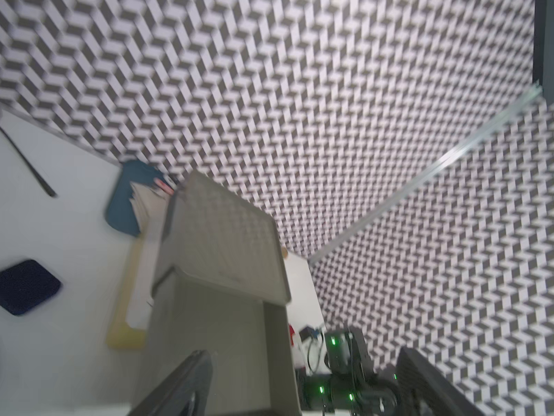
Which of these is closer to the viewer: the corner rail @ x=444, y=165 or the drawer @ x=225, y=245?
The drawer
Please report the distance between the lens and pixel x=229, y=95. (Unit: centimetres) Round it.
56 centimetres
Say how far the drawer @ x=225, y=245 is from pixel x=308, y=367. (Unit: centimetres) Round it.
28 centimetres
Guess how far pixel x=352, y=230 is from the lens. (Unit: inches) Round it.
37 inches
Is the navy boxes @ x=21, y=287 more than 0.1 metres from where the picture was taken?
Yep
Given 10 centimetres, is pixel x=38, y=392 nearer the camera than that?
Nope
